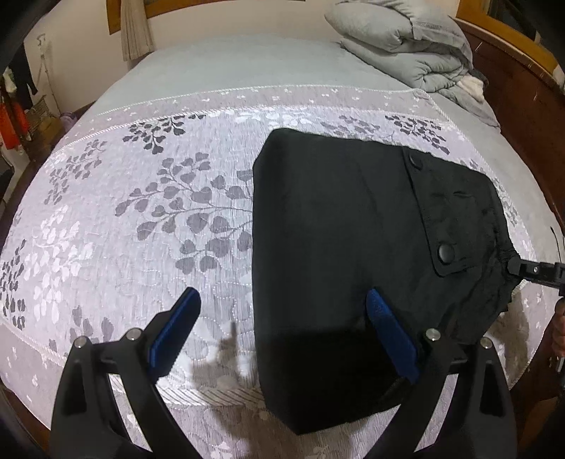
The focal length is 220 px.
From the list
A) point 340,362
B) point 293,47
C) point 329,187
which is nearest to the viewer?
point 340,362

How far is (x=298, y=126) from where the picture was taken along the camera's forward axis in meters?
0.37

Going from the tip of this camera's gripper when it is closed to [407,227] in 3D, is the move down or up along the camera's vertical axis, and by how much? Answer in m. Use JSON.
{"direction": "up", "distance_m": 0.039}

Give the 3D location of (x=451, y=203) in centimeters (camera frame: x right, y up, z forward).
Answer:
(16.1, 2.8, 16.3)

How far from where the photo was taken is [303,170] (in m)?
0.17

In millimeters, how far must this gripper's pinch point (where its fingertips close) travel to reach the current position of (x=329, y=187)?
86

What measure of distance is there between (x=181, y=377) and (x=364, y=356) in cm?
15.7

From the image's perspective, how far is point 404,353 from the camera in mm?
64

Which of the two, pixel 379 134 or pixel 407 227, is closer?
pixel 407 227

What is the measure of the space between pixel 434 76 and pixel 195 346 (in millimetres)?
1166

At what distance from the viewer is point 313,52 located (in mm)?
754

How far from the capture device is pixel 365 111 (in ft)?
1.44

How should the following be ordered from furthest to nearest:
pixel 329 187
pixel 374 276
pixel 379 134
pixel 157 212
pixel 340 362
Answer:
pixel 379 134, pixel 157 212, pixel 329 187, pixel 374 276, pixel 340 362

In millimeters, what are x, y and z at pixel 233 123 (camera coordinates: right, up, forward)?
(-97, 206, 367)

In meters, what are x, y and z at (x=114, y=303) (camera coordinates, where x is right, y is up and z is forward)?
(-0.180, -0.075, 0.170)

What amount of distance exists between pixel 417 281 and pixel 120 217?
331 mm

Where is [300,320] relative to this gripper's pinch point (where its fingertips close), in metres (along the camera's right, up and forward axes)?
(0.010, -0.016, -0.011)

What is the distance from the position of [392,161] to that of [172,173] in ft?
0.93

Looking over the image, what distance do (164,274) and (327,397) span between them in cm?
18.6

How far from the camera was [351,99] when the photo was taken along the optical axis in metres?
0.48

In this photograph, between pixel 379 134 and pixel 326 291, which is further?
pixel 379 134

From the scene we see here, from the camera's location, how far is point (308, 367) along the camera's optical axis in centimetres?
10.7

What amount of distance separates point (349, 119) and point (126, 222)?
0.45m

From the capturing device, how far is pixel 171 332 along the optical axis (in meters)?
0.07

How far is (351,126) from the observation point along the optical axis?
1.269 feet

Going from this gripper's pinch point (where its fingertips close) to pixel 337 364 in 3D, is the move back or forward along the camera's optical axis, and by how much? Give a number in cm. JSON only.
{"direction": "back", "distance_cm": 2.4}

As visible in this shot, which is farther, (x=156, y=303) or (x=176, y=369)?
(x=156, y=303)
